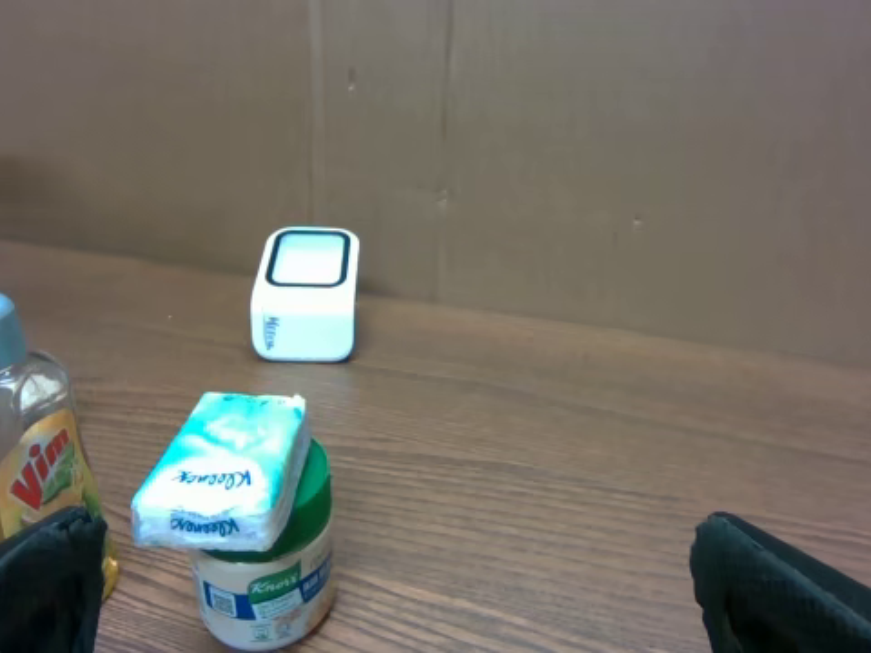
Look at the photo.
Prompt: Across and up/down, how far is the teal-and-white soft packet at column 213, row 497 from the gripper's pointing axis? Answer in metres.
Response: You'd move 0.072 m left and 0.074 m down.

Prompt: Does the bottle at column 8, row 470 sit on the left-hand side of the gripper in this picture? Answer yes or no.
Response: Yes.

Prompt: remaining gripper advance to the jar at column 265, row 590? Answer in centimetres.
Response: I'd say 10.8 cm.

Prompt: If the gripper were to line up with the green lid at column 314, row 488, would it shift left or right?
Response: Easy: left.

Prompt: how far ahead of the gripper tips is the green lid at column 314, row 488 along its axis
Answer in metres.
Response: That'd be 0.127 m.

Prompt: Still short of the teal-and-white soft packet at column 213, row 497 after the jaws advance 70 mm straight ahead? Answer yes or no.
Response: Yes.

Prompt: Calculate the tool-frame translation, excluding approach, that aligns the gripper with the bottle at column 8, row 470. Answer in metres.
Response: It's 0.165 m left and 0.082 m down.

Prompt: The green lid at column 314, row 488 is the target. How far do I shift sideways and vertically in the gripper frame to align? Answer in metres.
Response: It's 0.042 m left and 0.097 m down.

